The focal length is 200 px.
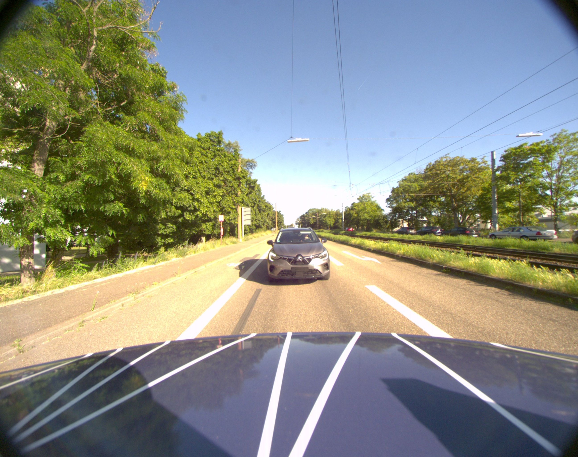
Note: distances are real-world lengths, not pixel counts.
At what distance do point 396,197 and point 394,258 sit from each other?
41.9 meters

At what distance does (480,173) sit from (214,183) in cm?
4066

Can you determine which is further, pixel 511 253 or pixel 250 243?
pixel 250 243

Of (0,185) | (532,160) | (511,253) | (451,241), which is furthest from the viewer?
(532,160)

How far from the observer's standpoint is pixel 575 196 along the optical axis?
21.1 meters

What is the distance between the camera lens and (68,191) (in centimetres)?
579

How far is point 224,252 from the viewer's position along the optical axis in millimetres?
14943

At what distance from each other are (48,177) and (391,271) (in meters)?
11.5

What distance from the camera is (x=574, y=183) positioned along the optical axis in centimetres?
2210

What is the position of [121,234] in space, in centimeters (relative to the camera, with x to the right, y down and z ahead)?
(-763, 17, 916)

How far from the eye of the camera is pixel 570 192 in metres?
23.0

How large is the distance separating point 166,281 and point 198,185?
8066mm

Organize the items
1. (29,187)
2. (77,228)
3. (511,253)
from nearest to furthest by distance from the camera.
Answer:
(29,187) → (77,228) → (511,253)

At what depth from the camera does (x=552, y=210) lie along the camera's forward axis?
24.3 meters

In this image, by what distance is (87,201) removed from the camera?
6.41 meters

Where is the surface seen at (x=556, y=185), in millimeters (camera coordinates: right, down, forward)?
(31513, -5353, 24023)

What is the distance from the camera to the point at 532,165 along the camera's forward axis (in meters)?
21.7

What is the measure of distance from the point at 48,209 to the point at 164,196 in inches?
116

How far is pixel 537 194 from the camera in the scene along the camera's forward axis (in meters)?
22.8

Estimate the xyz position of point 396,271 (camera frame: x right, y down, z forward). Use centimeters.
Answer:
(389, 148, 743)

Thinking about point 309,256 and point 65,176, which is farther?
point 65,176

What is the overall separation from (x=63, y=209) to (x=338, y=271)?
9.11 meters

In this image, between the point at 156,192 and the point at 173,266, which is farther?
the point at 173,266
